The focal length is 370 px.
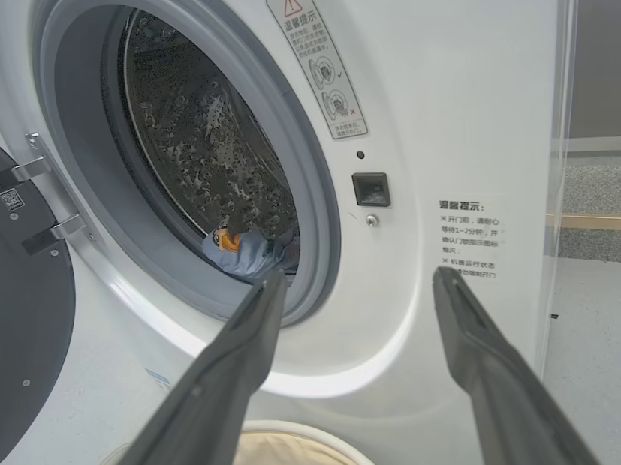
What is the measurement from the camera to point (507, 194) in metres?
0.16

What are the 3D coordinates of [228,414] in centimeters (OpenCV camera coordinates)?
(-1.5, 3.4, 7.1)

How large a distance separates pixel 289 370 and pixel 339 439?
87 millimetres

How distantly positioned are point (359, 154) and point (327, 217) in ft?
0.18

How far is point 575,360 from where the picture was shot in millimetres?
572

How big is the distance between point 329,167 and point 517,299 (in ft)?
0.45

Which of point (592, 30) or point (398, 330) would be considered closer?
point (398, 330)

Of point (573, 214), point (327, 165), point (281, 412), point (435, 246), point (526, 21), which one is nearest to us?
point (526, 21)

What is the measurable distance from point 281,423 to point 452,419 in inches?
8.31

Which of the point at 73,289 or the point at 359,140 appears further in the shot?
the point at 73,289

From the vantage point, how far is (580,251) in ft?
2.43

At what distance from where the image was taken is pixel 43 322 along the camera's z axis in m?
0.46

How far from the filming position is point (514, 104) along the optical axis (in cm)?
14.1

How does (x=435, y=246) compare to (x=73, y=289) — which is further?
(x=73, y=289)

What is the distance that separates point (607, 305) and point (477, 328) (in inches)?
31.04

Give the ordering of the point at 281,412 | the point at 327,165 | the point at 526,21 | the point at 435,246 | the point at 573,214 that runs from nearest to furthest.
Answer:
the point at 526,21 → the point at 435,246 → the point at 327,165 → the point at 281,412 → the point at 573,214

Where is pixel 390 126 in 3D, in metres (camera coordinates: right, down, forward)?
(0.042, -0.057, 0.192)

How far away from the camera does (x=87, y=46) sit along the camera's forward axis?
347 millimetres

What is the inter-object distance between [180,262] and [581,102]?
939 millimetres

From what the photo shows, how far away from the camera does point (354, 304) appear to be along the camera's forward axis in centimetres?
29.3

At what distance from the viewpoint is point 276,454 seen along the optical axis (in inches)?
16.39

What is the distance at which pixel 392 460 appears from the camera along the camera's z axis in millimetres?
357

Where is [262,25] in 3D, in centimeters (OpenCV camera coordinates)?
(-2.7, -11.5, 20.6)
